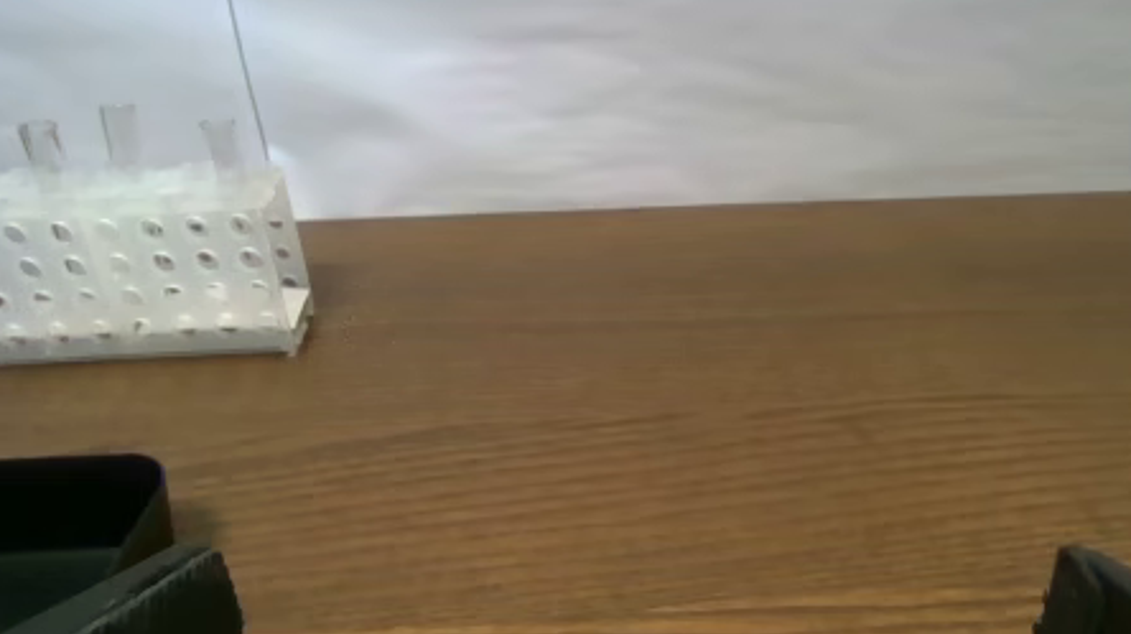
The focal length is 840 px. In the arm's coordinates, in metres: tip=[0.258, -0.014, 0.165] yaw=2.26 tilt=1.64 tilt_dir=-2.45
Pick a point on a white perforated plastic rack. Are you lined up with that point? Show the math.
White perforated plastic rack: at (82, 266)
Spot straight below the gripper: below the image
Error right in the image ≈ -0.302 m
Error up in the image ≈ 0.289 m
Image right, in the arm's axes = (cos(yaw), sin(yaw)) = (cos(2.26), sin(2.26)) = (-0.636, 0.772)
Image up, in the arm's axes = (-sin(yaw), cos(yaw)) = (-0.772, -0.636)
Move = error right × image right + error up × image up = -0.302 × (-0.636, 0.772) + 0.289 × (-0.772, -0.636) = (-0.031, -0.417) m
New position = tip + move = (0.258, -0.014) + (-0.031, -0.417) = (0.227, -0.431) m
Length of the move = √((-0.031)² + (-0.417)²) = 0.418 m
Lined up (within 0.02 m)? 0.418 ≥ 0.02, so no
